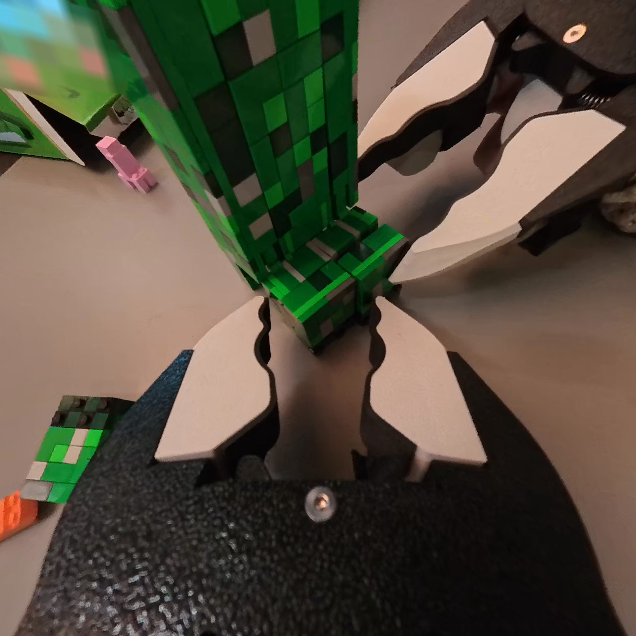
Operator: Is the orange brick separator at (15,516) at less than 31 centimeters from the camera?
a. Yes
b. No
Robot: a.
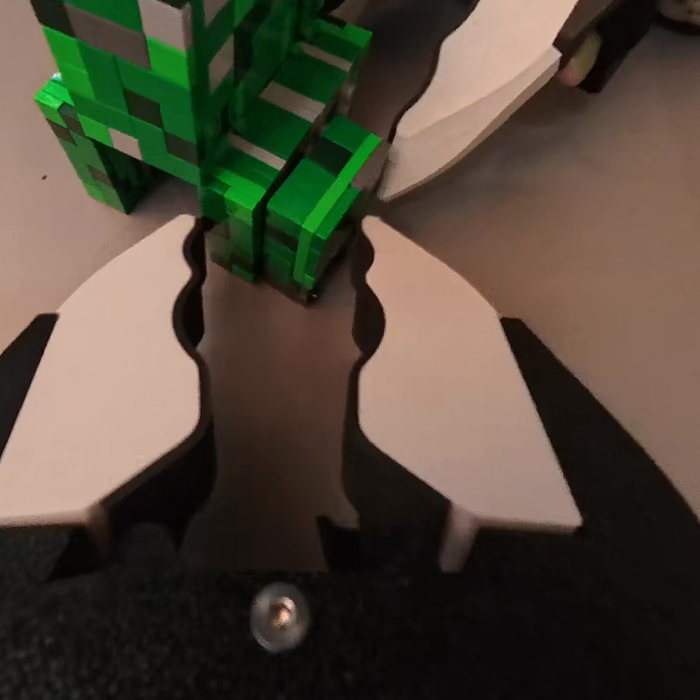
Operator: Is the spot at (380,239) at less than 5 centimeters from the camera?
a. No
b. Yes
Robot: a.
